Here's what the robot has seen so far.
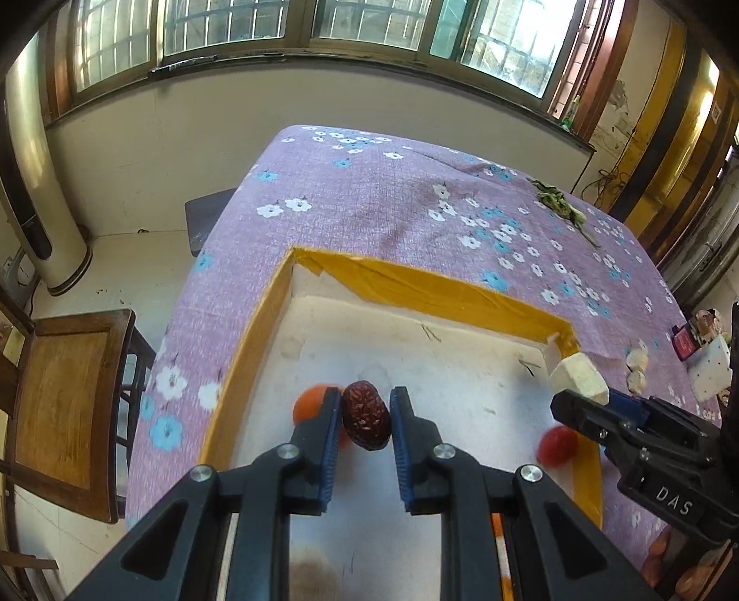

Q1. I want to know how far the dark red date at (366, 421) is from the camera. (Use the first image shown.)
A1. 4.0 inches

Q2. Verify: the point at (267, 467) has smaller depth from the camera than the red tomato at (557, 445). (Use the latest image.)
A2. Yes

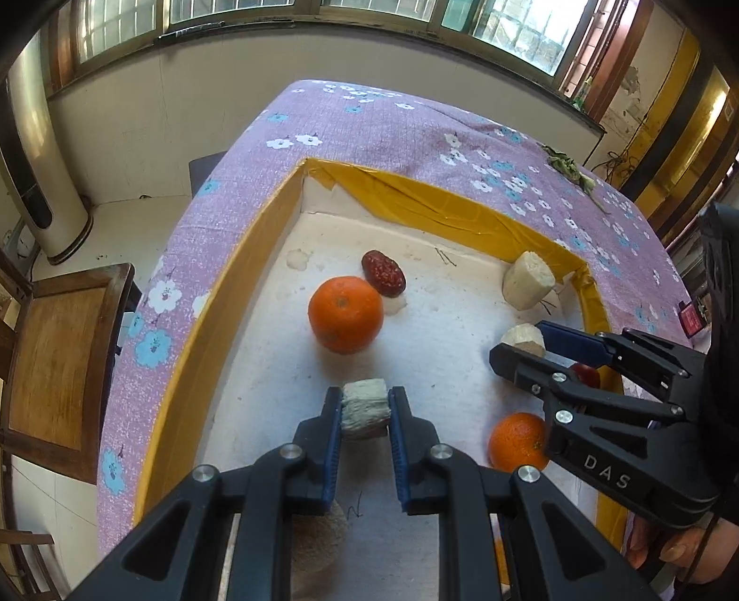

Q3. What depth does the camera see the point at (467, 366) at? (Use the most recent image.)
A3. 6.1 inches

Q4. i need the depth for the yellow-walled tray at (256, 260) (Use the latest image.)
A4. 5.2 inches

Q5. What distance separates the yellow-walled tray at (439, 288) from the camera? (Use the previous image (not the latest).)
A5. 7.7 inches

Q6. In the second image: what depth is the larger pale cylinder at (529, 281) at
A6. 6.6 inches

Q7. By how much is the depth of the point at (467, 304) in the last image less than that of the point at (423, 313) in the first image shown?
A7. 1.2 inches

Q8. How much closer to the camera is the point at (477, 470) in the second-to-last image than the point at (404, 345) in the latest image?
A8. 3.6 inches

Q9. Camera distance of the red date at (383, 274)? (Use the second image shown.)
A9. 6.3 inches

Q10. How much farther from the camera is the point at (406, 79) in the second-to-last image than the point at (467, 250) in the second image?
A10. 24.8 inches

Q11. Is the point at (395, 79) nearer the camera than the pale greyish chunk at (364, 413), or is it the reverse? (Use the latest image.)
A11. The pale greyish chunk at (364, 413)

